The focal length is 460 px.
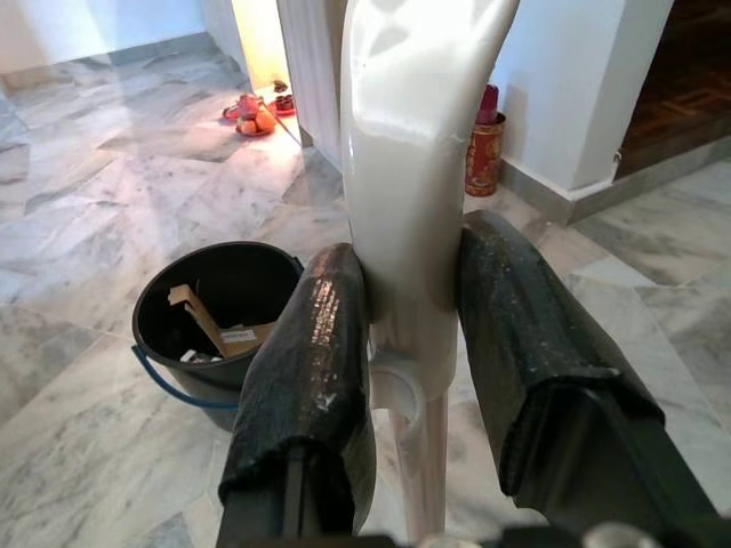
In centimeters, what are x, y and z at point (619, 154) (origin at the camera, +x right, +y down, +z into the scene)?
(64.7, -29.0, 118.6)

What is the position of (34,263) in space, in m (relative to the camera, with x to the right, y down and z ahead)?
(-0.956, -0.013, 1.327)

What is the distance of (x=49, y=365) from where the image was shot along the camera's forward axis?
1.04 meters

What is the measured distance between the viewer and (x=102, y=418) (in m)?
0.94

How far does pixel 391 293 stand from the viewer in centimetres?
8.8

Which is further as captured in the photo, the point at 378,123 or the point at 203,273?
the point at 203,273

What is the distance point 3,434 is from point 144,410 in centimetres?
28.3

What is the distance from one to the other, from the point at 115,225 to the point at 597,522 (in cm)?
158.6

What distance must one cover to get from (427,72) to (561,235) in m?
1.27

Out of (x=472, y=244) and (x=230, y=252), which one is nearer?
(x=472, y=244)

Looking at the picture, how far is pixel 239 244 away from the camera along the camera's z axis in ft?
2.86

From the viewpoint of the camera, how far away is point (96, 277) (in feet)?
4.12

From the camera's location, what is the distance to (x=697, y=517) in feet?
0.23

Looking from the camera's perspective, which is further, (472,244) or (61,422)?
(61,422)

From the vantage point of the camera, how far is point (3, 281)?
4.197 feet

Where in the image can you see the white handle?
(412, 218)

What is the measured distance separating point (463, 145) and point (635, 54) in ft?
3.73

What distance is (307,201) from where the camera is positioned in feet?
4.72
